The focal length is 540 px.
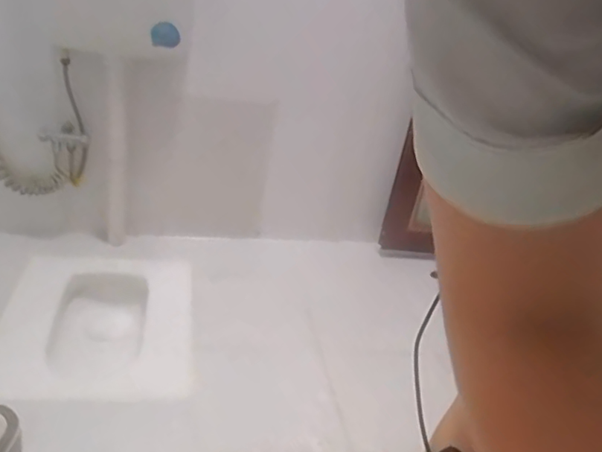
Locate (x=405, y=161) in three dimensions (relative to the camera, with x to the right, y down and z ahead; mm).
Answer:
(298, -186, 1576)

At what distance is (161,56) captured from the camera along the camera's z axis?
4.750 feet

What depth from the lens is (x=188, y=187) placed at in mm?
1531

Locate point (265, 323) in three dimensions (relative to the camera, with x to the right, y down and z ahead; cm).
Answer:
(-8.9, 24.2, 134.0)

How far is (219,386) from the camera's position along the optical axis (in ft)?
3.666

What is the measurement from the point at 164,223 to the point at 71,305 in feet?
1.199

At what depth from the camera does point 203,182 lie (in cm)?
154.9

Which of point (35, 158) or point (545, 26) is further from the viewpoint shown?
point (35, 158)

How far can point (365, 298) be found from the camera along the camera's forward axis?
4.656 ft

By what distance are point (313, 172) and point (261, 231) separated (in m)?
0.246

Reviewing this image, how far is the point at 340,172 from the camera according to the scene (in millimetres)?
1712

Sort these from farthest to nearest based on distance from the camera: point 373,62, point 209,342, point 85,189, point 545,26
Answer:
point 373,62 > point 85,189 > point 209,342 > point 545,26

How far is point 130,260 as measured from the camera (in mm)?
1431

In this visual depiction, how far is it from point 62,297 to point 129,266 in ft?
0.642

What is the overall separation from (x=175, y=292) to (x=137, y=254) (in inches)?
7.33

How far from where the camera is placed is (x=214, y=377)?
1.142 metres

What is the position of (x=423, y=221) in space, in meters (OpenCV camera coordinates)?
(0.365, -0.013, 1.652)

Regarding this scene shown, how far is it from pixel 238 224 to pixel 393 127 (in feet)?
1.919

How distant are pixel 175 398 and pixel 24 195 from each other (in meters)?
0.707

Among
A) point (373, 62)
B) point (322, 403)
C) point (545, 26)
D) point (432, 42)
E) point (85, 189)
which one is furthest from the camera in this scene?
point (373, 62)

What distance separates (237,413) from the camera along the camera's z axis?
1035mm

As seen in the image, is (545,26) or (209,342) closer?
(545,26)

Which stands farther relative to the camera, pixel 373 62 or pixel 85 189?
pixel 373 62
